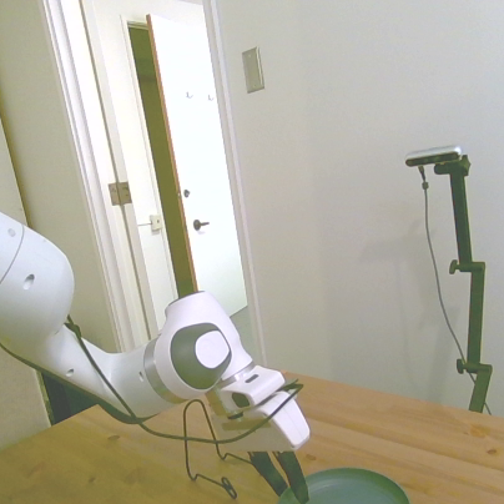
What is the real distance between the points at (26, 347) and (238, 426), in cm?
33.9
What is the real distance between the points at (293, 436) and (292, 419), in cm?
2.1
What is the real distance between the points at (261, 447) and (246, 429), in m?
0.034
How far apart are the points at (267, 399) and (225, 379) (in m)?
0.069
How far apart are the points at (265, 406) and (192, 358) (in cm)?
12.4
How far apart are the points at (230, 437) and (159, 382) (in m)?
0.214
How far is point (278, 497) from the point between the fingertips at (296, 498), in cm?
3.0
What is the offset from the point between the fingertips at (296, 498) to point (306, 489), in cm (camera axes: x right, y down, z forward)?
1.4, -2.4, -2.6
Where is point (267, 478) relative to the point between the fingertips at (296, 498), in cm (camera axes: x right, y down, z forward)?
-4.4, -2.5, 1.4
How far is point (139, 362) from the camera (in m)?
0.631
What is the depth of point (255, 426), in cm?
70.9
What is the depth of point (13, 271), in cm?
44.8
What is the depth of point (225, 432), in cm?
78.3
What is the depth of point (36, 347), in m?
0.524
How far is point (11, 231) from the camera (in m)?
0.460
